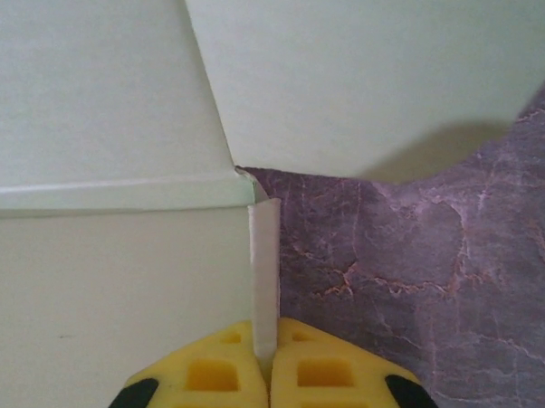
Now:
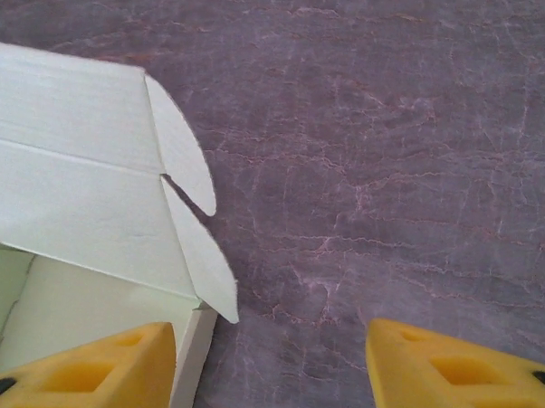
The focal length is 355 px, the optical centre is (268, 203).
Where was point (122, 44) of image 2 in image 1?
out of view
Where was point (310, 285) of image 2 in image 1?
[420, 209]
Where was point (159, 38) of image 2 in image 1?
out of view
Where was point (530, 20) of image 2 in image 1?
out of view
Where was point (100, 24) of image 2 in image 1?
out of view
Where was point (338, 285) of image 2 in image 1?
[482, 197]
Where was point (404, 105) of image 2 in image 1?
out of view
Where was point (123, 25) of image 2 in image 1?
out of view
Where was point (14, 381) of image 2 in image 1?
on the gripper
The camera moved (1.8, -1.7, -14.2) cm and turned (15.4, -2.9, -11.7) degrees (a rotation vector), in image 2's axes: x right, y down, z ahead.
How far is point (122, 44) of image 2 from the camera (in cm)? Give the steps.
In image 1: out of view, so can't triangulate
Depth ≈ 34.9 cm
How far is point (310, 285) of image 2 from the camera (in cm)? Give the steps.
In image 1: (420, 209)
Lens distortion: small
With the camera's turn undone = (420, 209) rotated by (-15.4, 2.9, 11.7) degrees = (436, 344)
Disparity in x = 436 - 310 = 126 px
Pixels from centre = 436 - 268 = 168 px
Depth = (focal length · move right - pixels from centre · move ahead) / disparity = (355 · 1.8 - 168 · (-14.2)) / 126 = (639 - (-2385.6)) / 126 = 3024.6 / 126 = 24.0 cm
